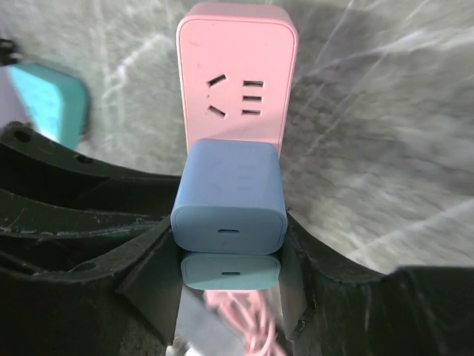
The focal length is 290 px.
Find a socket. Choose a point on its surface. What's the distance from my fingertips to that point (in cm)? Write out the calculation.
Where the fingertips would meet: at (232, 212), depth ≈ 14.9 cm
Socket: at (238, 48), depth ≈ 10.4 cm
Ahead = object depth - fingertip depth = 10.4 - 14.9 = -4.5 cm
Right of the fingertips ≈ 0.4 cm
Down from the fingertips ≈ -6.4 cm
Distance = √(ahead² + right² + down²) = √((-4.5)² + 0.4² + (-6.4)²) = 7.8 cm
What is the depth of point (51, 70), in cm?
36.9
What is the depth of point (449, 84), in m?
0.121
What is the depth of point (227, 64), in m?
0.108
